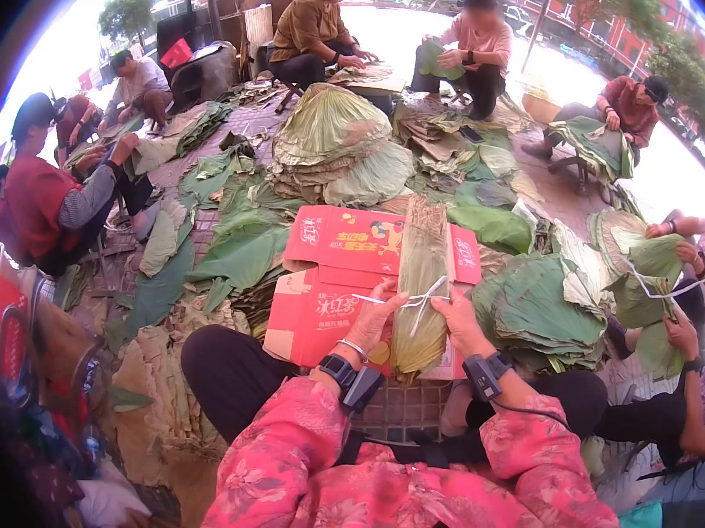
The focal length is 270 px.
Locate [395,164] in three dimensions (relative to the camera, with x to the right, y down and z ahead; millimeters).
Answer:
(171, -416, 1064)

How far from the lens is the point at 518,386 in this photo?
31.0 centimetres

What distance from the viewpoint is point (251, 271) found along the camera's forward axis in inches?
29.87

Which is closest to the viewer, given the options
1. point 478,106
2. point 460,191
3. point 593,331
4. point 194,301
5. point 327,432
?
point 327,432

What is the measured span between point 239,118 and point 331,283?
4.942ft

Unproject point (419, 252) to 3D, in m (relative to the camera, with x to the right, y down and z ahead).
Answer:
(0.121, -0.020, 0.483)

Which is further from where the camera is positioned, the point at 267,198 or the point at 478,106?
the point at 478,106

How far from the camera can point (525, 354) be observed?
459mm

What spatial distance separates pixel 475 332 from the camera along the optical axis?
0.38 m

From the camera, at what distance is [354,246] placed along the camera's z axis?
0.61 meters

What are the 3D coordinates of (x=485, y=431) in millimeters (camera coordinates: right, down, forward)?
(190, 249, 308)

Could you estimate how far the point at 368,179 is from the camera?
0.99 m

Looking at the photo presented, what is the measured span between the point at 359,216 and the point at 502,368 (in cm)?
47.6

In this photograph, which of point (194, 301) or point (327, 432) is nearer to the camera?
point (327, 432)

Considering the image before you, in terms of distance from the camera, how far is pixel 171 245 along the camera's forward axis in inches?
35.86

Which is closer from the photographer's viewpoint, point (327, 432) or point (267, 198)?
point (327, 432)

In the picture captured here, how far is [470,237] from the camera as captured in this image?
656 millimetres

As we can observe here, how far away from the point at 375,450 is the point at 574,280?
629 mm

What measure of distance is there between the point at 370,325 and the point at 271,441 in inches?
9.24

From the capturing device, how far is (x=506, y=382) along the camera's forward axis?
1.051ft

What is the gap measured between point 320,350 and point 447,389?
0.42 metres

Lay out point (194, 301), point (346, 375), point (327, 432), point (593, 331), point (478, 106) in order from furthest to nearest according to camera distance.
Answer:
point (478, 106)
point (194, 301)
point (593, 331)
point (346, 375)
point (327, 432)

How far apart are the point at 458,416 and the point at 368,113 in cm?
105.4
